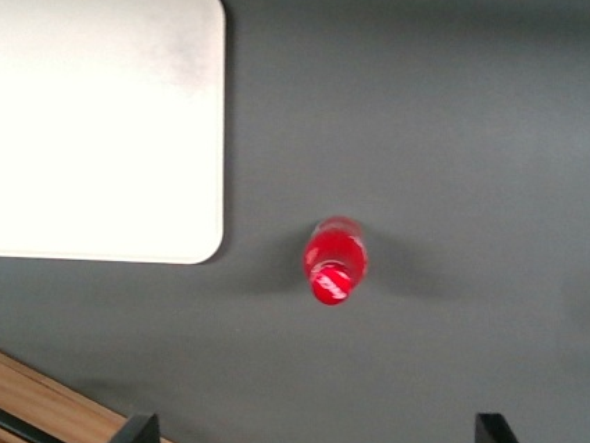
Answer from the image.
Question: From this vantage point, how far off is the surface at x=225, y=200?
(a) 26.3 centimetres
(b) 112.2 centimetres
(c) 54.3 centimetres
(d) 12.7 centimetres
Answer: c

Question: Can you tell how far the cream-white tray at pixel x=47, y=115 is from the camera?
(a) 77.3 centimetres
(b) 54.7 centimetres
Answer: b

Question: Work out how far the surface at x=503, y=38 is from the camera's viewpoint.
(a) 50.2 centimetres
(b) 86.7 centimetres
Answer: a

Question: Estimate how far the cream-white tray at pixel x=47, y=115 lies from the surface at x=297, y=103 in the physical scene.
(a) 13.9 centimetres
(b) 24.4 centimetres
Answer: b

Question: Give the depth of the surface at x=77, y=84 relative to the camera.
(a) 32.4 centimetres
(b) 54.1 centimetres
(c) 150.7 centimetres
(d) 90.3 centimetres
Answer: b

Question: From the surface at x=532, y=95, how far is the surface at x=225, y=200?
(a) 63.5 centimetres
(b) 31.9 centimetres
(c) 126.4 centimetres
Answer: b

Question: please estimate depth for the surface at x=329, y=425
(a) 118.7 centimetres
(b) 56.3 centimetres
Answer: b

